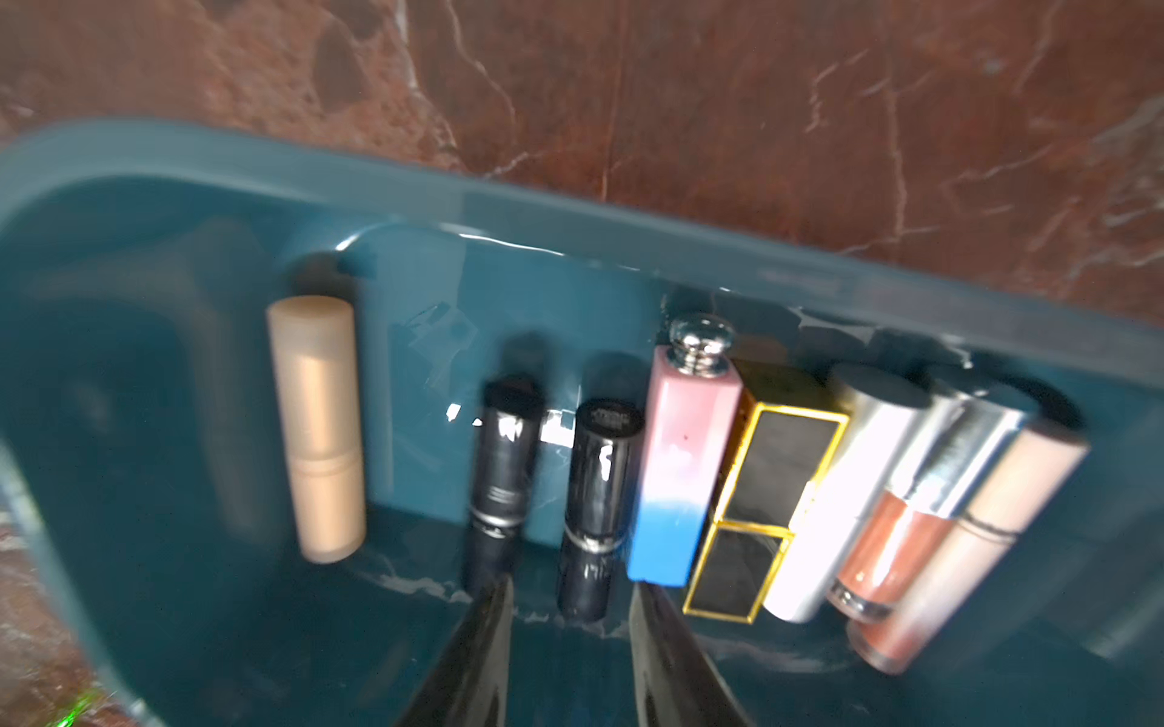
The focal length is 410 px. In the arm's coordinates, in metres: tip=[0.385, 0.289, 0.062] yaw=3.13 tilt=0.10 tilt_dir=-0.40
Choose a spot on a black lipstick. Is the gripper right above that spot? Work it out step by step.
Black lipstick: pixel (596, 504)
Spot straight below the gripper: (582, 506)
Gap right in the image ≈ 0.004 m
Gap up in the image ≈ 0.001 m
Image right, in the arm's axes = (cos(yaw), sin(yaw)) = (cos(3.13), sin(3.13)) = (-1.000, 0.012)
Image up, in the arm's axes = (-sin(yaw), cos(yaw)) = (-0.012, -1.000)
Move = gap right · image right + gap up · image up = 0.004 · (-1.000, 0.012) + 0.001 · (-0.012, -1.000) = (-0.004, -0.001) m
Target = tip + move = (0.385, 0.289) + (-0.004, -0.001) = (0.381, 0.288) m
Distance to move = √((-0.004)² + (-0.001)²) = 0.004 m
Lined up (within 0.02 m)? 0.004 < 0.02, so yes
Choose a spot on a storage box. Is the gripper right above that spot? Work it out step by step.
Storage box: pixel (567, 212)
Spot straight below the gripper: (582, 506)
Gap right in the image ≈ 0.000 m
Gap up in the image ≈ 0.081 m
Image right, in the arm's axes = (cos(yaw), sin(yaw)) = (cos(3.13), sin(3.13)) = (-1.000, 0.012)
Image up, in the arm's axes = (-sin(yaw), cos(yaw)) = (-0.012, -1.000)
Move = gap right · image right + gap up · image up = 0.000 · (-1.000, 0.012) + 0.081 · (-0.012, -1.000) = (-0.001, -0.081) m
Target = tip + move = (0.385, 0.289) + (-0.001, -0.081) = (0.384, 0.208) m
Distance to move = √((-0.001)² + (-0.081)²) = 0.081 m
Lined up (within 0.02 m)? 0.081 ≥ 0.02, so no
